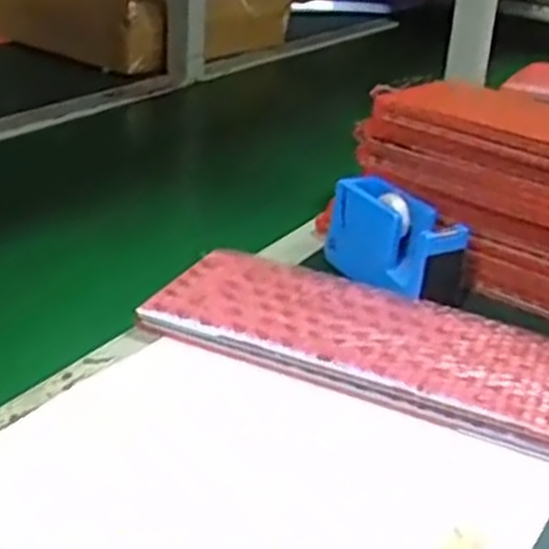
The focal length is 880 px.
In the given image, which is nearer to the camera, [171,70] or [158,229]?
[158,229]

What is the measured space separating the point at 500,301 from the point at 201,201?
0.575 metres

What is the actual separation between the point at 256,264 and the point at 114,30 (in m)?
0.760

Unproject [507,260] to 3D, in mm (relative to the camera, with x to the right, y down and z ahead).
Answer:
(196, -12, 730)

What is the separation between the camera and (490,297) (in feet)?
2.490

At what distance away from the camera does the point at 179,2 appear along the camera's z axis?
1.308 m

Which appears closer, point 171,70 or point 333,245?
point 333,245

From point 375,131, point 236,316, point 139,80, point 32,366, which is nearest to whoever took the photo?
point 236,316

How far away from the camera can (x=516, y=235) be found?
708 mm

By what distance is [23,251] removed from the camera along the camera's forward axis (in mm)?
1108

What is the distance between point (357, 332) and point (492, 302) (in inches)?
7.00

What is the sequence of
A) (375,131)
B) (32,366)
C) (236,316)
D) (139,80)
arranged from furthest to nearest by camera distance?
(139,80), (32,366), (375,131), (236,316)

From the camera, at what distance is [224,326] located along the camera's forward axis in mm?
639

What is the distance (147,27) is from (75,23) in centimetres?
15.4

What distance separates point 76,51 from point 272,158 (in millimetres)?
455

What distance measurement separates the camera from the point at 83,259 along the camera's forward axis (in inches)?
45.63

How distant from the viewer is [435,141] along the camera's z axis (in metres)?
0.725

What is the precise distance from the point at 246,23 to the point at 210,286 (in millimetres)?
944

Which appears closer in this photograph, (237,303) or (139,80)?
(237,303)

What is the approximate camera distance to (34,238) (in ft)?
3.675

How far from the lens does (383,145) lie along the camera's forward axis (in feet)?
2.514

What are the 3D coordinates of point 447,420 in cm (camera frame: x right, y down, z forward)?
(11.4, 9.6, 57.9)

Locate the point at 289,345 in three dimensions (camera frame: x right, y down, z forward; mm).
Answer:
(11, 50, 619)
